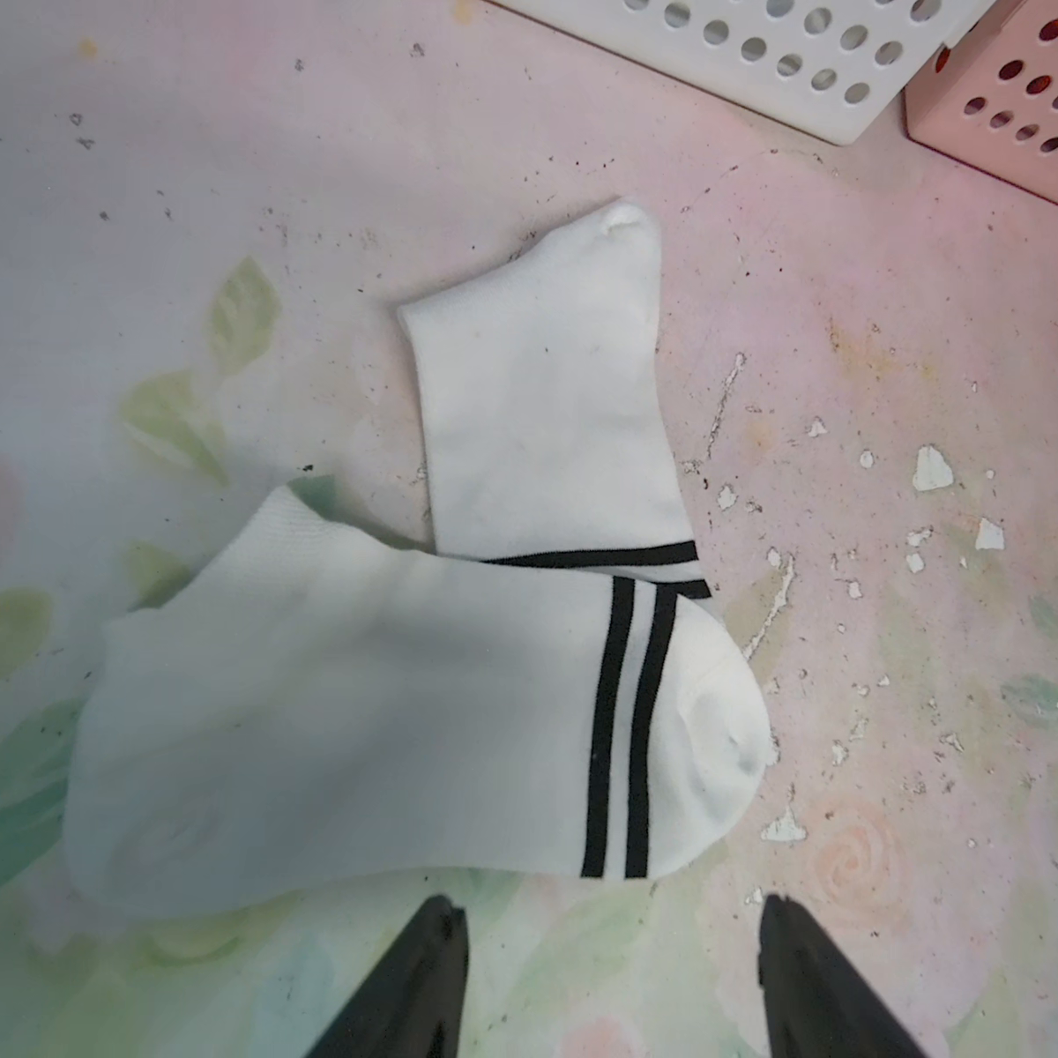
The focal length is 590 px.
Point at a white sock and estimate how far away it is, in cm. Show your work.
Position in the image: (383, 715)
Edges: (82, 714), (741, 659)
Apparent size = √((741 − 82)² + (714 − 659)²) = 661 px
Physical size ≈ 16.5 cm
Distance = focal length × physical size ÷ apparent size = 590 × 16.5 ÷ 661 = 14.7 cm
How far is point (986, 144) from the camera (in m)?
0.26
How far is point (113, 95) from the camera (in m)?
0.16
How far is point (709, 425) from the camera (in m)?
0.20
